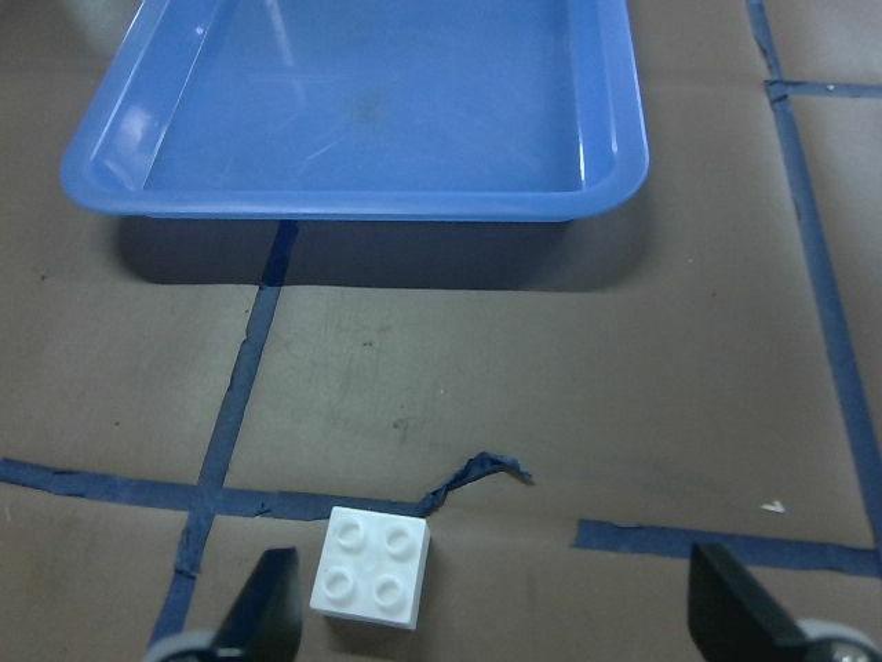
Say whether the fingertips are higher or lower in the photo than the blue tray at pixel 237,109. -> In the photo, the fingertips appear lower than the blue tray at pixel 237,109.
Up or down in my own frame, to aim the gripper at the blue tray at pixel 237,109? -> Go up.
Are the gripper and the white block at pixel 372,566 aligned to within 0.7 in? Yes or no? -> No
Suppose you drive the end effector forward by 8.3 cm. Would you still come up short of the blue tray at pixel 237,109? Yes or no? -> Yes
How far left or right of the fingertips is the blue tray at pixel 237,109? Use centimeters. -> Around 12.5 cm to the left.
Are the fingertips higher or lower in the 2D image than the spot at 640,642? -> In the 2D image, the fingertips appear higher than the spot at 640,642.
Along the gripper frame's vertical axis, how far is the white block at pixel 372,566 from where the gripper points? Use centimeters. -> It's 2.1 cm down in the gripper's frame.
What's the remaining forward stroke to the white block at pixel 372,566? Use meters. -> About 0.040 m.
